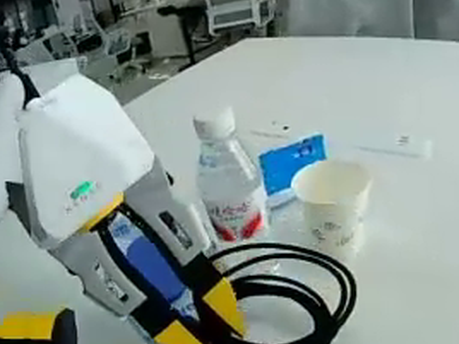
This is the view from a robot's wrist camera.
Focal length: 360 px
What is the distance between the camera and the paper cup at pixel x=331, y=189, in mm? 349 millimetres
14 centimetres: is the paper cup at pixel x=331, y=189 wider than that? no
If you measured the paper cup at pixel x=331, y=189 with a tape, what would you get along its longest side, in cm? 9 centimetres
